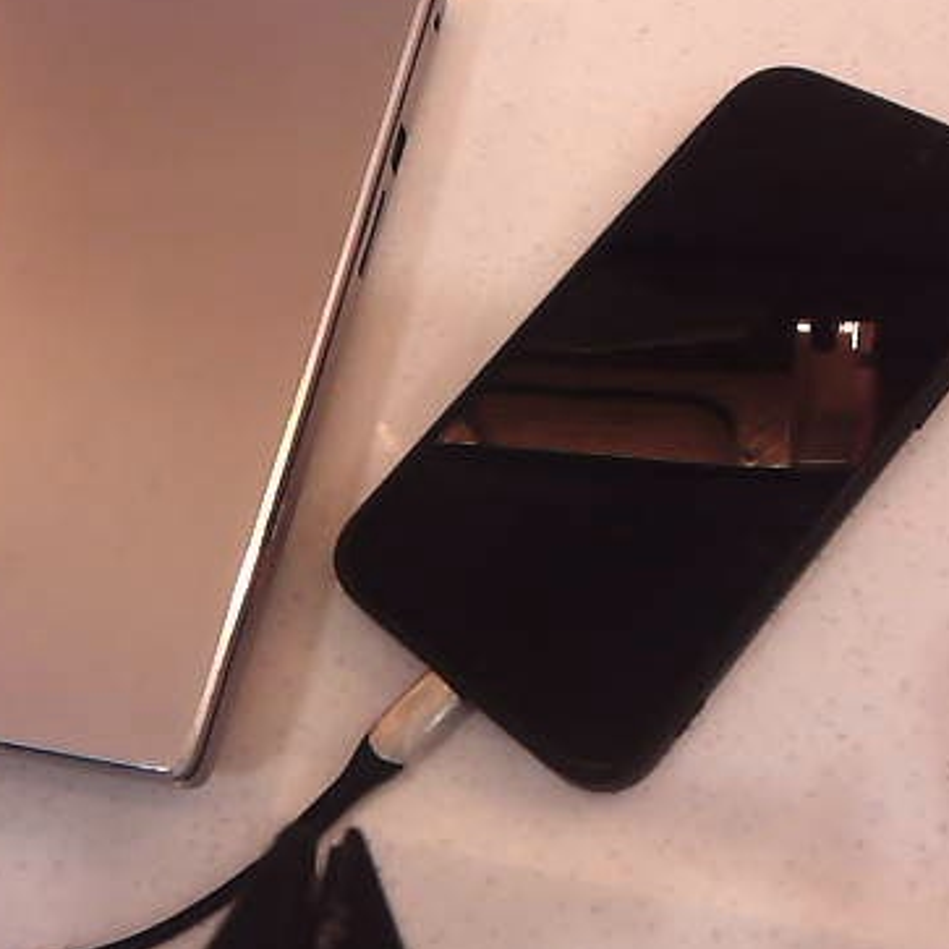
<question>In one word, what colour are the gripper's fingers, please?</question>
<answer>Black</answer>
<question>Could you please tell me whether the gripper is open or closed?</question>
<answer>Nearly closed</answer>
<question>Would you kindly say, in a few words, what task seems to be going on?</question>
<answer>Plugging in or unplugging a phone cable</answer>
<question>How long is it, the phone located at x=715, y=422? In centimetres, please. Round it. Format: JSON</question>
<answer>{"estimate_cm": 16}</answer>
